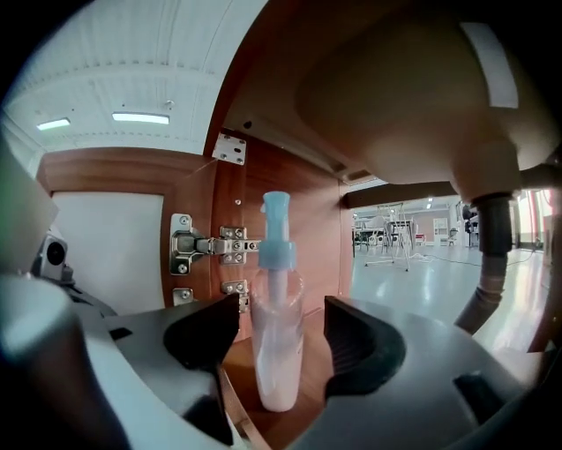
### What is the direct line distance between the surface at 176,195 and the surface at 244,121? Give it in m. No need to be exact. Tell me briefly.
The surface at 176,195 and the surface at 244,121 are 0.14 m apart.

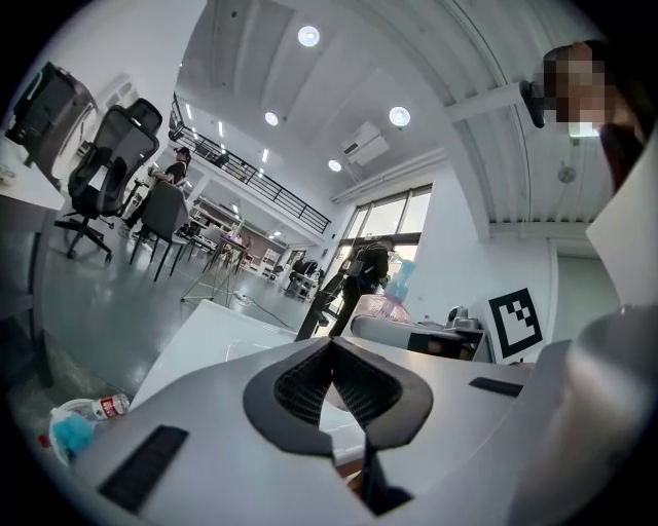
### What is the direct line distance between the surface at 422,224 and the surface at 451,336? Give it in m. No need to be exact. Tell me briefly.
The surface at 422,224 and the surface at 451,336 are 3.94 m apart.

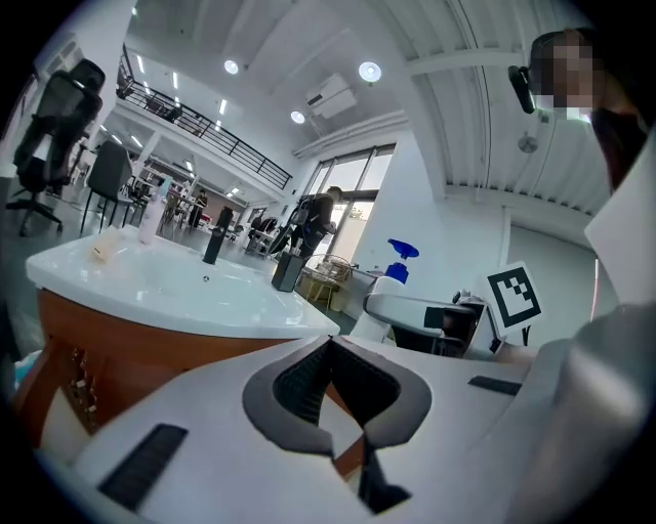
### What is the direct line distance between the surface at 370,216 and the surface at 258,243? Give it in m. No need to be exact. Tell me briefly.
The surface at 370,216 and the surface at 258,243 are 3.26 m apart.

